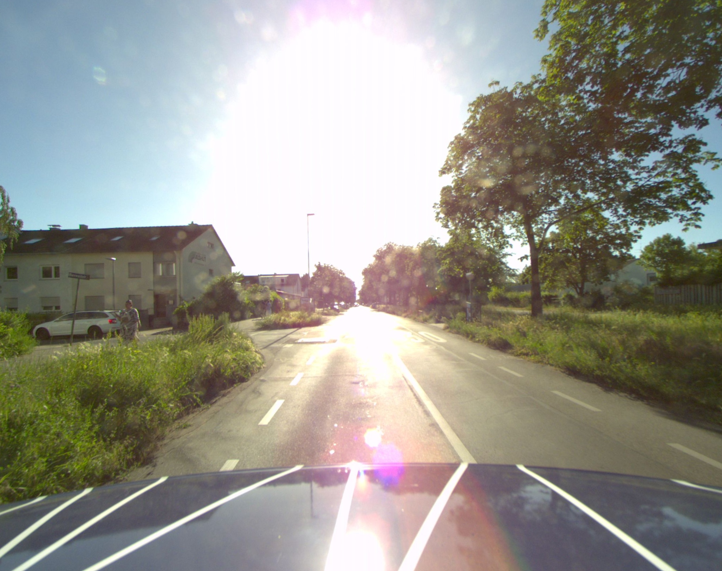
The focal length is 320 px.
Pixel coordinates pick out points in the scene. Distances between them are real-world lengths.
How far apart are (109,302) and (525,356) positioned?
3142 cm

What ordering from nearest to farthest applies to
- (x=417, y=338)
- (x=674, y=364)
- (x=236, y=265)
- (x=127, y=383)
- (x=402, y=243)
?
1. (x=127, y=383)
2. (x=674, y=364)
3. (x=417, y=338)
4. (x=236, y=265)
5. (x=402, y=243)

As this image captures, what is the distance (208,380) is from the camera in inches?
210

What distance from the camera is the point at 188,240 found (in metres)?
28.0

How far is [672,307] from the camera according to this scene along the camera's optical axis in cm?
1518

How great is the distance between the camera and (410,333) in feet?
51.9

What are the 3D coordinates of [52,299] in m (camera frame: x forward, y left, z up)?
(26.94, 26.42, -1.23)

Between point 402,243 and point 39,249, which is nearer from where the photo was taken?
point 39,249

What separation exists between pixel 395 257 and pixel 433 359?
32330 millimetres

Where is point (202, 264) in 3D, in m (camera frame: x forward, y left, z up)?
(29.81, 14.80, 1.86)

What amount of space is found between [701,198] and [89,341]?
83.3ft

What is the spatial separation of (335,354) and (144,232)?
2940 centimetres

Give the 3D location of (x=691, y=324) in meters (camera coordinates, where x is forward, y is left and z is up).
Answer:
(9.34, -9.56, -1.15)

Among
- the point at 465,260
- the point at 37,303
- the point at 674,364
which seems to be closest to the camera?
the point at 674,364

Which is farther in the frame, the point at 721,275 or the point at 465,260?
the point at 465,260

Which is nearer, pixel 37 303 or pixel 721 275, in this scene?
pixel 721 275

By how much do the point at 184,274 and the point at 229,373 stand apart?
2427cm

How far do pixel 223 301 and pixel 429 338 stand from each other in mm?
16396

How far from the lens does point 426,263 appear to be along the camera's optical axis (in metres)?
29.8

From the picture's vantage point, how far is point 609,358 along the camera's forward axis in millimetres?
6541

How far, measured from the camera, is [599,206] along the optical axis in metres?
12.1

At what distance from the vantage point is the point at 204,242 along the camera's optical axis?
30.4m

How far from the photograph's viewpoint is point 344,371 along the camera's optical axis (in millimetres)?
7671
